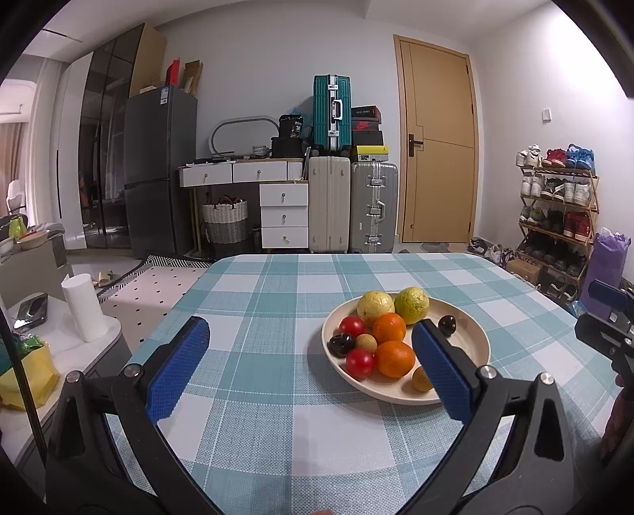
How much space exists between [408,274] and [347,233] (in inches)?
53.13

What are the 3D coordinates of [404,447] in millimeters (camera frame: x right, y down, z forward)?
(75, 160, 135)

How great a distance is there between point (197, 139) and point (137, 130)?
1.891 feet

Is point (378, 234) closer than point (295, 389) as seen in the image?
No

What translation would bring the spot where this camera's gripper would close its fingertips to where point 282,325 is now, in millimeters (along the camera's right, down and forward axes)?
(-39, 69, 186)

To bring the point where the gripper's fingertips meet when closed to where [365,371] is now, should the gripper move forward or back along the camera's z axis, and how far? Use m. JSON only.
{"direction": "forward", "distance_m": 0.077}

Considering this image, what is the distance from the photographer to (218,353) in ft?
0.82

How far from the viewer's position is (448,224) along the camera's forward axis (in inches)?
89.87

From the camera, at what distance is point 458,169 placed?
6.930ft

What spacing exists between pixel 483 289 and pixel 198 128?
2.22 metres

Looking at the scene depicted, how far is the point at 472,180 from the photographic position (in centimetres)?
214.0

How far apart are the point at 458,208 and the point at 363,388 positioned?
2.61 m

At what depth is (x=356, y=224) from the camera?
70.20 inches

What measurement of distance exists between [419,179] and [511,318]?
215.6cm

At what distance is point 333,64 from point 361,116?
0.65 m

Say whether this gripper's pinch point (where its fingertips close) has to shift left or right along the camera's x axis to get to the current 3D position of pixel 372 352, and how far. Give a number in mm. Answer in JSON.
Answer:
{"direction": "right", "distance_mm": 65}

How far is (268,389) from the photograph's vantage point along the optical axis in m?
0.21

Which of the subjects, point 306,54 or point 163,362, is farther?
point 306,54

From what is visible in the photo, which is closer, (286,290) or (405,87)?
(286,290)

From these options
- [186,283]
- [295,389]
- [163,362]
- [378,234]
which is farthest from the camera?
[378,234]

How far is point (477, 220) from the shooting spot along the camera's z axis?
2227 mm

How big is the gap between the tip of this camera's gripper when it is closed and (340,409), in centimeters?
12.5

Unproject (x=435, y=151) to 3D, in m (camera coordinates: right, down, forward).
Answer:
(1.231, -0.956, 2.070)

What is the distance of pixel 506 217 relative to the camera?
1.78 m

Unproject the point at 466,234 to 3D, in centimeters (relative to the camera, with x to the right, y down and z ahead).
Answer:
(172.7, -14.6, 231.3)

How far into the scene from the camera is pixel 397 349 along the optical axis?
0.692ft

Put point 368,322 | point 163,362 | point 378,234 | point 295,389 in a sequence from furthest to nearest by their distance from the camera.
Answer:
1. point 378,234
2. point 368,322
3. point 295,389
4. point 163,362
